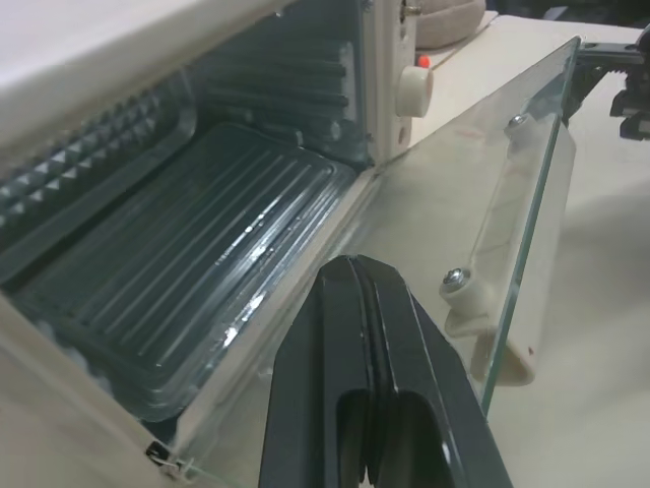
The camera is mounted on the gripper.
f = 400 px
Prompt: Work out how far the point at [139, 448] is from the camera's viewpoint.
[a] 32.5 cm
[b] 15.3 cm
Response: b

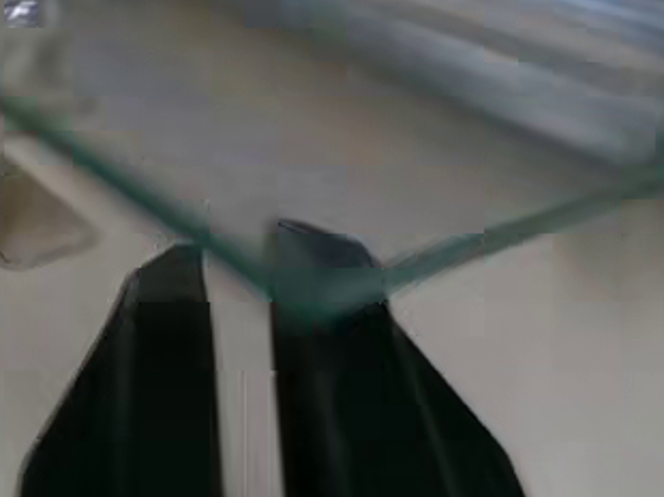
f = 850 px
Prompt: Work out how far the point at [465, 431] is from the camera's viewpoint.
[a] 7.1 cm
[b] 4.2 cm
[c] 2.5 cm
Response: a

